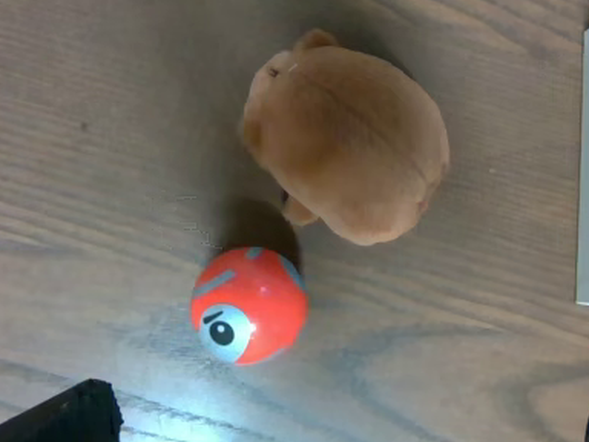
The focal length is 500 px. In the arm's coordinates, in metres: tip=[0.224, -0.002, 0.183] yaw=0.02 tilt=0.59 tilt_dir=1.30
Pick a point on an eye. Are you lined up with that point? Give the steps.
Eye: at (224, 330)
Where the gripper would land: (285, 335)
Gap right in the image ≈ -0.028 m
Gap up in the image ≈ 0.003 m
Image right, in the arm's axes = (cos(yaw), sin(yaw)) = (cos(0.02), sin(0.02)) = (1.000, 0.020)
Image up, in the arm's axes = (-sin(yaw), cos(yaw)) = (-0.020, 1.000)
Move = gap right × image right + gap up × image up = -0.028 × (1.000, 0.020) + 0.003 × (-0.020, 1.000) = (-0.028, 0.002) m
New position = tip + move = (0.224, -0.002) + (-0.028, 0.002) = (0.196, 0.000) m
Distance to move = √((-0.028)² + 0.002²) = 0.028 m
Lined up (within 0.02 m)? 0.028 ≥ 0.02, so no
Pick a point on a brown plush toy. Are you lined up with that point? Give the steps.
Brown plush toy: at (344, 125)
Where the gripper would land: (285, 335)
Gap right in the image ≈ 0.021 m
Gap up in the image ≈ 0.096 m
Image right, in the arm's axes = (cos(yaw), sin(yaw)) = (cos(0.02), sin(0.02)) = (1.000, 0.020)
Image up, in the arm's axes = (-sin(yaw), cos(yaw)) = (-0.020, 1.000)
Move = gap right × image right + gap up × image up = 0.021 × (1.000, 0.020) + 0.096 × (-0.020, 1.000) = (0.019, 0.096) m
New position = tip + move = (0.224, -0.002) + (0.019, 0.096) = (0.243, 0.094) m
Distance to move = √(0.019² + 0.096²) = 0.098 m
Lined up (within 0.02 m)? 0.098 ≥ 0.02, so no
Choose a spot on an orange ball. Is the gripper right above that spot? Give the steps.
Orange ball: at (247, 310)
Where the gripper would land: (285, 335)
Gap right in the image ≈ -0.018 m
Gap up in the image ≈ 0.012 m
Image right, in the arm's axes = (cos(yaw), sin(yaw)) = (cos(0.02), sin(0.02)) = (1.000, 0.020)
Image up, in the arm's axes = (-sin(yaw), cos(yaw)) = (-0.020, 1.000)
Move = gap right × image right + gap up × image up = -0.018 × (1.000, 0.020) + 0.012 × (-0.020, 1.000) = (-0.018, 0.012) m
New position = tip + move = (0.224, -0.002) + (-0.018, 0.012) = (0.206, 0.010) m
Distance to move = √((-0.018)² + 0.012²) = 0.022 m
Lined up (within 0.02 m)? 0.022 ≥ 0.02, so no
